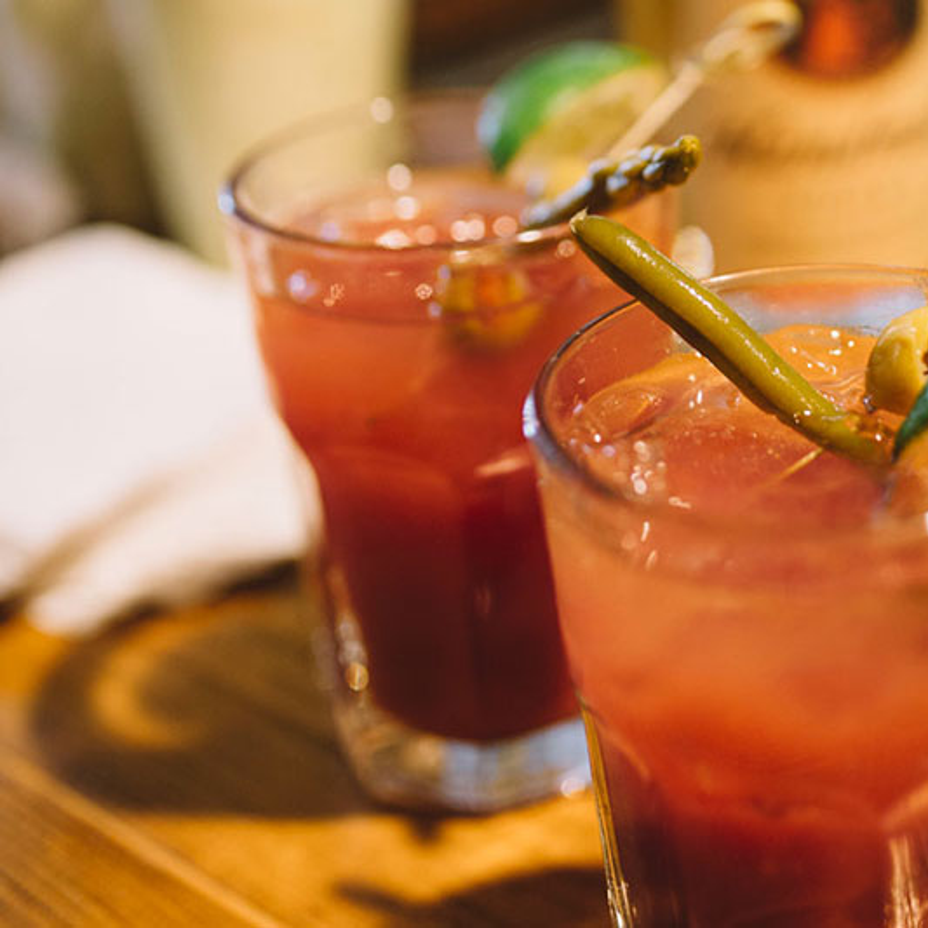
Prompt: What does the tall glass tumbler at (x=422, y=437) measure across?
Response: 0.082 m

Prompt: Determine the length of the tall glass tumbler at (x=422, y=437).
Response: 0.137 m

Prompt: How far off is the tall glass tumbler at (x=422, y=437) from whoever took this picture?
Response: 0.389 m

